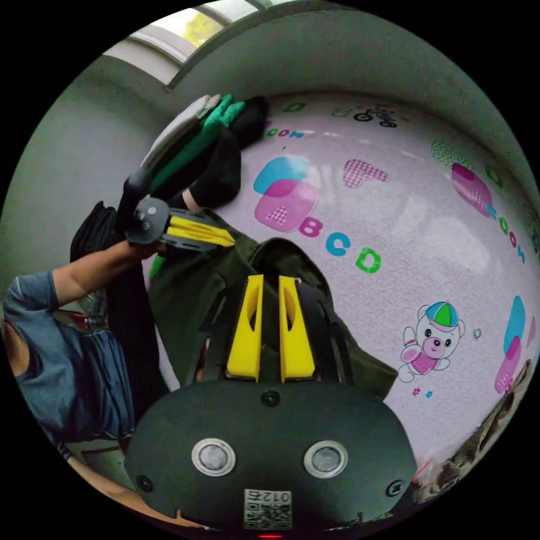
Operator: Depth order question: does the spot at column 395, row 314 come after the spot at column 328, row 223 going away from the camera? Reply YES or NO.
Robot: NO
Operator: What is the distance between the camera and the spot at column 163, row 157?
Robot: 13.8 inches
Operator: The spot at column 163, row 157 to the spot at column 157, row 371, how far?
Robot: 26.0 inches
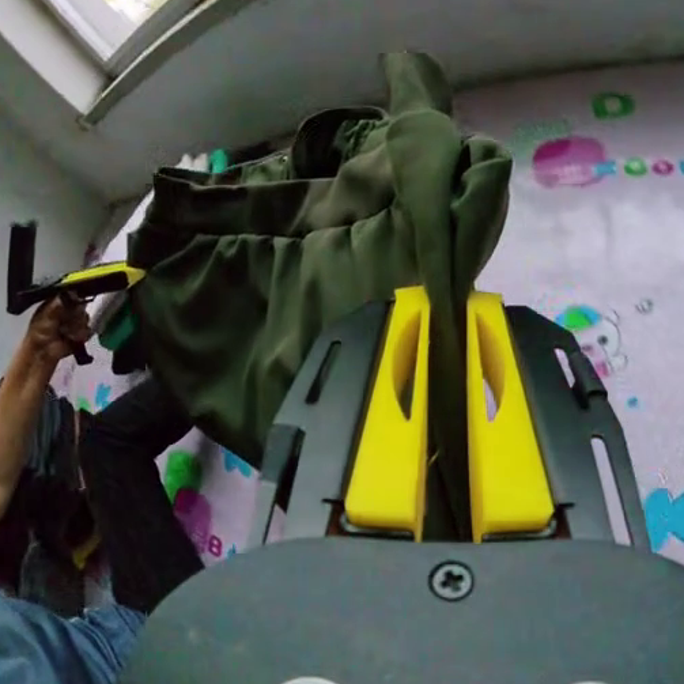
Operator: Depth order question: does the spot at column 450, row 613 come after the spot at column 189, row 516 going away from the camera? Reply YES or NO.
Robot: NO
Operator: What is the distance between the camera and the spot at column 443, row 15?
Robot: 20.1 inches
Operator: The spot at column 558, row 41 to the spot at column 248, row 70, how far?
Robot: 27.8 inches
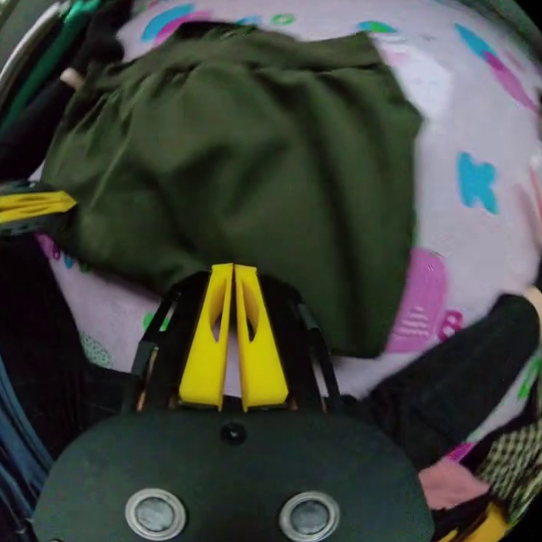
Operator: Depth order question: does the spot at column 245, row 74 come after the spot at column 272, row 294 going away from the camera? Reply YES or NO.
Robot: YES
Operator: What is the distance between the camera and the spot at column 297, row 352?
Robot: 3.0 inches
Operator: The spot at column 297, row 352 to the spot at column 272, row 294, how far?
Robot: 1.2 inches
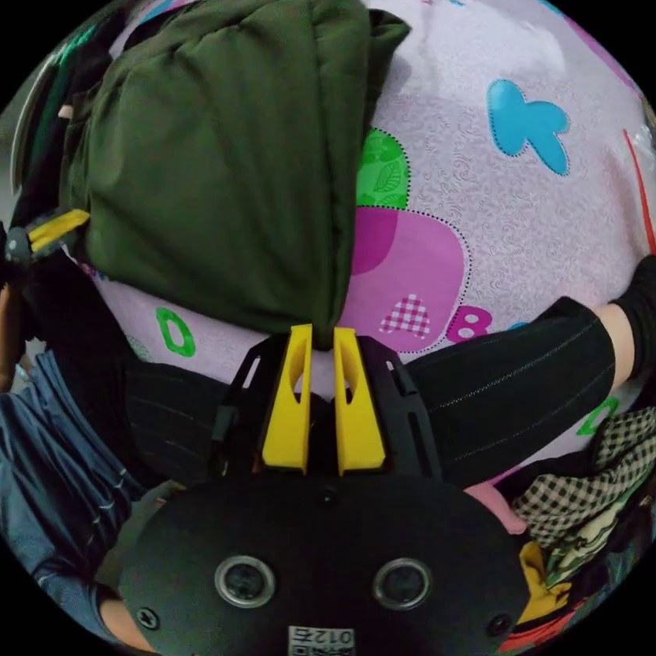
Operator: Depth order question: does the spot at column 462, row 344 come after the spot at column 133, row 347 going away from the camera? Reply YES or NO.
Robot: NO
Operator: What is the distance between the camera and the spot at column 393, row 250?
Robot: 5.5 inches
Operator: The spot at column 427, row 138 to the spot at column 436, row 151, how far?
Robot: 0.4 inches
